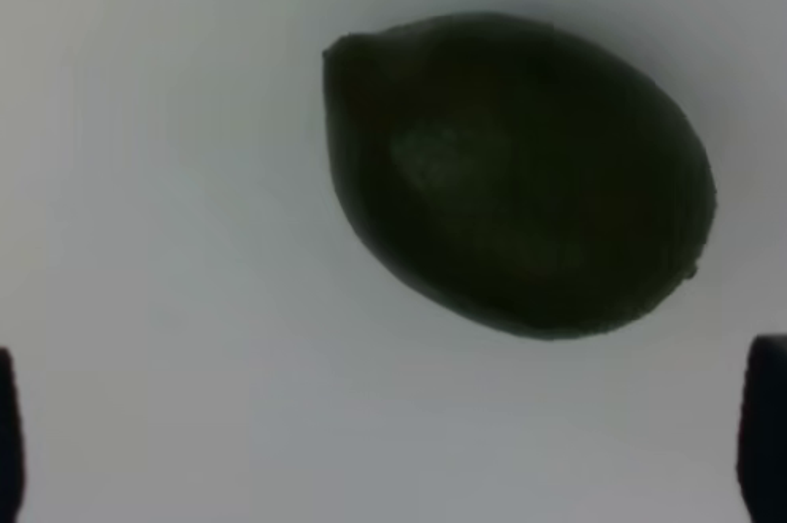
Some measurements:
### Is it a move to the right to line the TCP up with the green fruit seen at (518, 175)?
yes

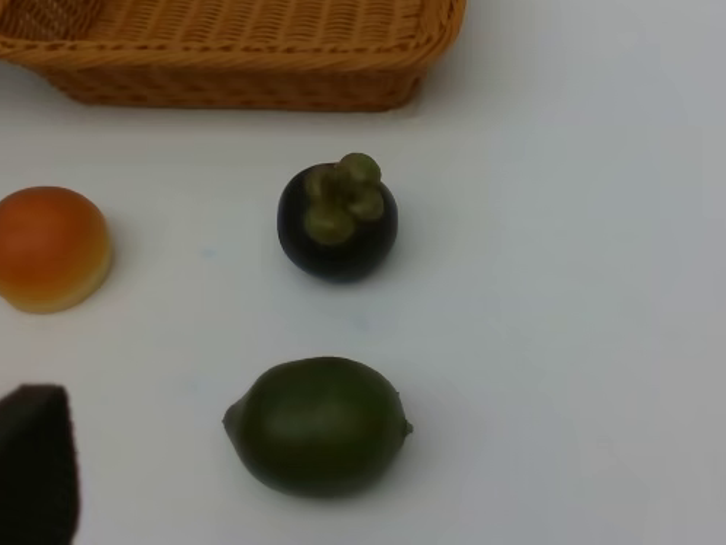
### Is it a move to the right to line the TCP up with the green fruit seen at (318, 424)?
no

